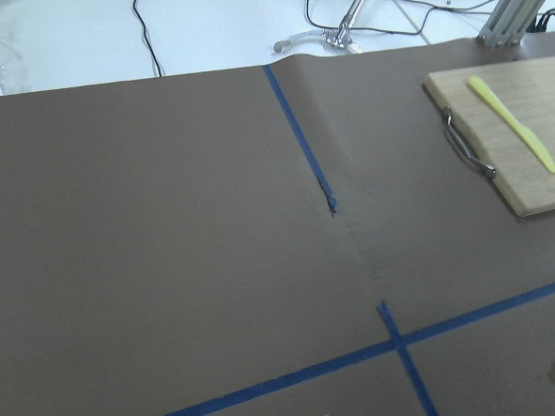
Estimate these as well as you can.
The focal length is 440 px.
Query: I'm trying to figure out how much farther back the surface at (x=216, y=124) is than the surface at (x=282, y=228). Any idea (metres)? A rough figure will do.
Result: 0.07 m.
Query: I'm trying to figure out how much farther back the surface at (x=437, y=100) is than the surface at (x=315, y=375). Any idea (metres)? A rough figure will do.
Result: 0.23 m.
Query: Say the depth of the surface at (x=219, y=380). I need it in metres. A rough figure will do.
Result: 0.36 m.
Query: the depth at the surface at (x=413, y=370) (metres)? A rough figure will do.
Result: 0.39 m.
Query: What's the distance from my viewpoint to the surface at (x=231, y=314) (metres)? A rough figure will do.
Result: 0.40 m.
